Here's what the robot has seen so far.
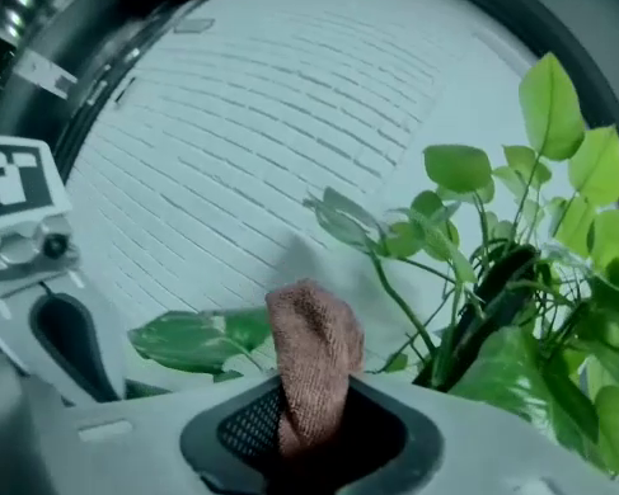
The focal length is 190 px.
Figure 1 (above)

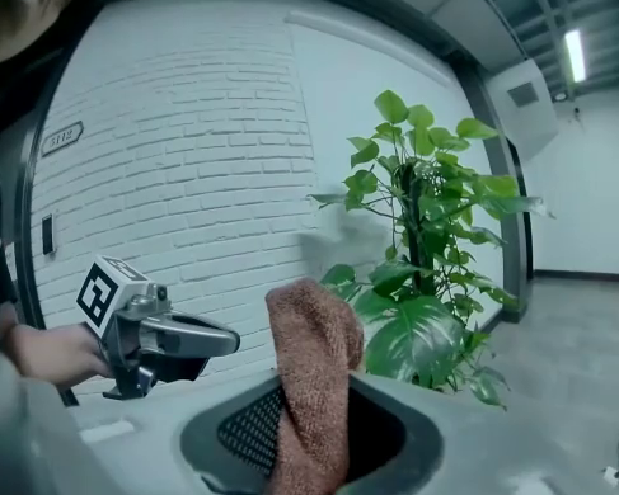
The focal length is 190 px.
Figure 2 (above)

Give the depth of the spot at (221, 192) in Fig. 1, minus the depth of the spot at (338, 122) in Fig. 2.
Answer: -0.373 metres
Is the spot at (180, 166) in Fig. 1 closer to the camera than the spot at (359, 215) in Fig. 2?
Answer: yes
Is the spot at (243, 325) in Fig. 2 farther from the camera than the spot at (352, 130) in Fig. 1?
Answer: yes
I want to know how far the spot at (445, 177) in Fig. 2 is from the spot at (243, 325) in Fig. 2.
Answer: 0.867 metres
